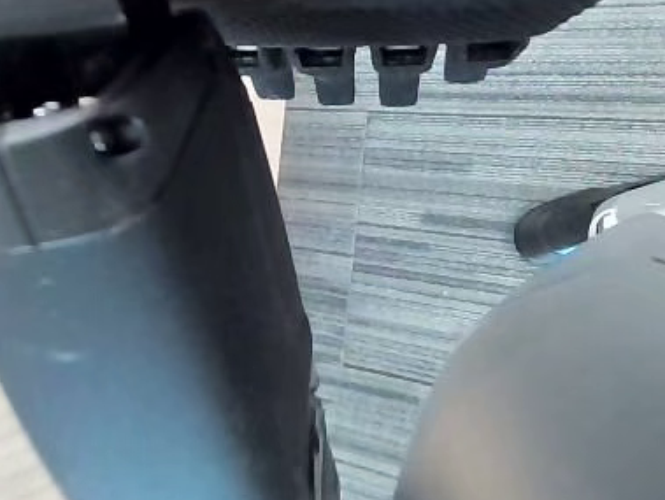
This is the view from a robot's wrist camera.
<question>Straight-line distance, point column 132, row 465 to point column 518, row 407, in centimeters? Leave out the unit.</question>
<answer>7.8</answer>
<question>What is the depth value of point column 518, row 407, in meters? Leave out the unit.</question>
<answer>0.114</answer>
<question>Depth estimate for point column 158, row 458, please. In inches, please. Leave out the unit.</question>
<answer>2.8</answer>
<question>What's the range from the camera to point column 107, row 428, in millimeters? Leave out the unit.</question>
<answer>66</answer>
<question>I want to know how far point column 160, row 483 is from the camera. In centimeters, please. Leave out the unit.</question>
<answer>7.3</answer>
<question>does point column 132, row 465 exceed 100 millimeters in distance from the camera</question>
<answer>no</answer>
